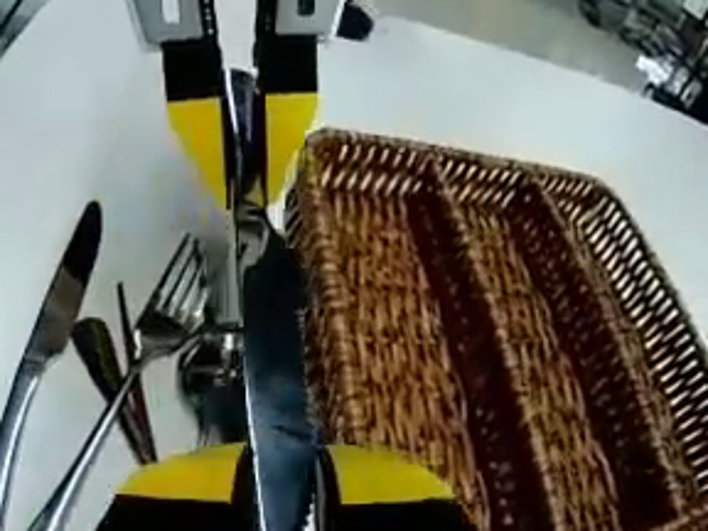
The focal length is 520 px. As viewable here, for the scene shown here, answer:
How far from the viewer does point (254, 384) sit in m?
0.139

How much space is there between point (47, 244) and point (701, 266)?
51.6cm

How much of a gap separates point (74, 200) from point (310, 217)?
129mm

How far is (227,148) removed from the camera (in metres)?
0.190

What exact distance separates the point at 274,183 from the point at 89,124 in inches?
6.50

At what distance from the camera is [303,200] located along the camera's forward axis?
29.2 centimetres

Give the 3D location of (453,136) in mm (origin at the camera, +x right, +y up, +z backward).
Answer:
(82, 103, -409)

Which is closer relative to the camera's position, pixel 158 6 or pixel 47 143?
pixel 158 6

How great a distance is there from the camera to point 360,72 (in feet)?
1.400

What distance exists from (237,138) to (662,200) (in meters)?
0.444

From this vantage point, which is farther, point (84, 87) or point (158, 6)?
point (84, 87)

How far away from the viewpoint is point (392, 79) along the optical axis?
43.4cm

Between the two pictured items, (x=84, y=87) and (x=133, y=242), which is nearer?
(x=133, y=242)

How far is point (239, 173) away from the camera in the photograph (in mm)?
198

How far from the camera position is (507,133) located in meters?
0.435

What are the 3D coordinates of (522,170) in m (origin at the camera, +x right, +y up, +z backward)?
(0.124, 0.066, -0.362)

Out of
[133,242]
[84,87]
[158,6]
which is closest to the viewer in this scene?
[158,6]

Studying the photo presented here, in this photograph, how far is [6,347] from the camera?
190 mm

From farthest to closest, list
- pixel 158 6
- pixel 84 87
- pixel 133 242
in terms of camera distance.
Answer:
pixel 84 87, pixel 133 242, pixel 158 6

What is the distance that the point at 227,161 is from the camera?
0.627 ft

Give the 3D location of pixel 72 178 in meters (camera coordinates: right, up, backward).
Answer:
(-0.154, 0.047, -0.255)

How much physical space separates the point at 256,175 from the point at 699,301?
39.3cm

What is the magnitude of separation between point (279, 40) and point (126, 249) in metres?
0.132
